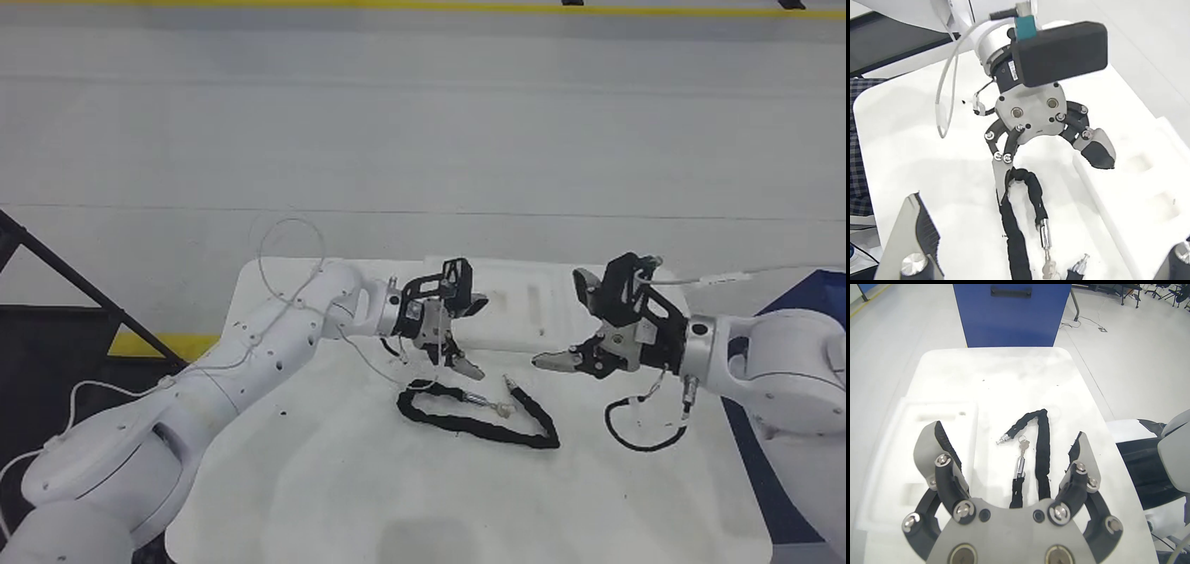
<question>How far is the spot at pixel (971, 22) from me, looking through this camera?
Options: 29.4 centimeters | 14.0 centimeters</question>
<answer>29.4 centimeters</answer>
<question>If you measured straight from the spot at pixel (971, 22) to the spot at pixel (1053, 33) with a ruler, what would you get?
Options: 20.9 centimeters | 14.4 centimeters</question>
<answer>14.4 centimeters</answer>
<question>Pick the farther one: the spot at pixel (1011, 22) or the spot at pixel (1108, 266).
Options: the spot at pixel (1108, 266) | the spot at pixel (1011, 22)</question>
<answer>the spot at pixel (1108, 266)</answer>
<question>Less than 98 centimeters between the lens and the spot at pixel (965, 200)?
Options: No | Yes</question>
<answer>Yes</answer>
<question>Identify the one closer to the camera: the spot at pixel (909, 101) or the spot at pixel (1053, 33).
Options: the spot at pixel (1053, 33) | the spot at pixel (909, 101)</question>
<answer>the spot at pixel (1053, 33)</answer>
<question>At what distance from the camera does the spot at pixel (890, 218) appear?
Options: 91.9 centimeters | 49.5 centimeters</question>
<answer>49.5 centimeters</answer>
